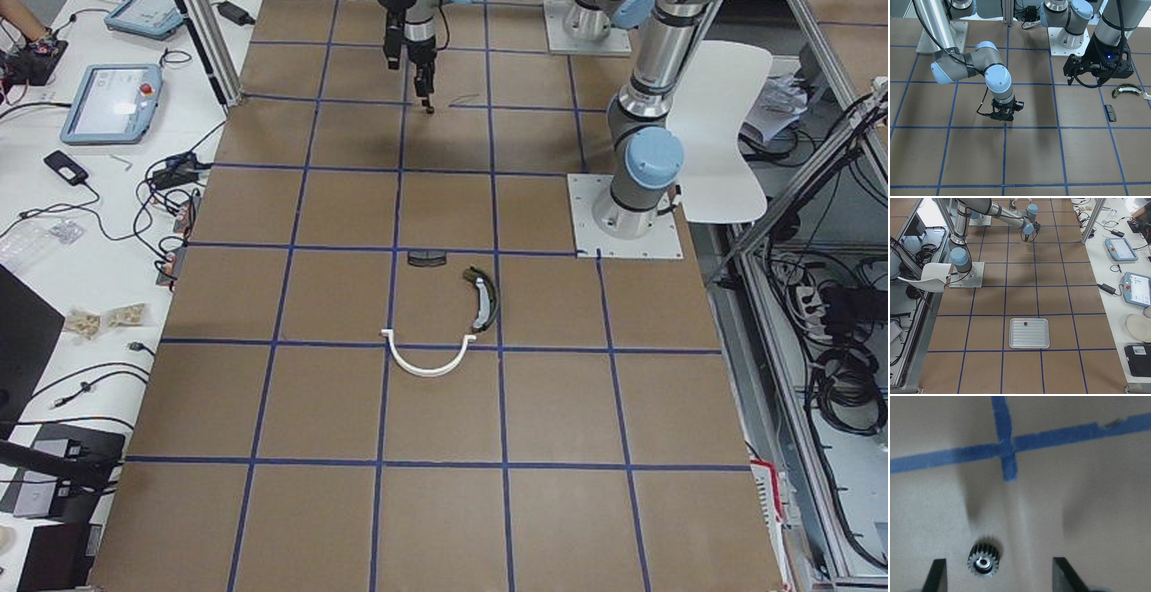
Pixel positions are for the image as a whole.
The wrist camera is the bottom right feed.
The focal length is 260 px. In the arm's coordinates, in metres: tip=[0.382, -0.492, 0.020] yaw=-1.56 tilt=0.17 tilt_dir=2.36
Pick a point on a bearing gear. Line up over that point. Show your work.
Bearing gear: at (983, 557)
Going straight down, the gripper lands at: (1001, 552)
Error right in the picture ≈ -0.011 m
Error up in the picture ≈ -0.003 m
Picture right, in the arm's axes = (cos(yaw), sin(yaw)) = (cos(-1.56), sin(-1.56)) = (0.011, -1.000)
Picture up, in the arm's axes = (-sin(yaw), cos(yaw)) = (1.000, 0.011)
Move = error right × picture right + error up × picture up = -0.011 × (0.011, -1.000) + (-0.003) × (1.000, 0.011) = (-0.003, 0.011) m
Target = tip + move = (0.382, -0.492) + (-0.003, 0.011) = (0.379, -0.481) m
Length of the move = √((-0.003)² + 0.011²) = 0.011 m
Already lined up (within 0.02 m)? 0.011 < 0.02, so yes
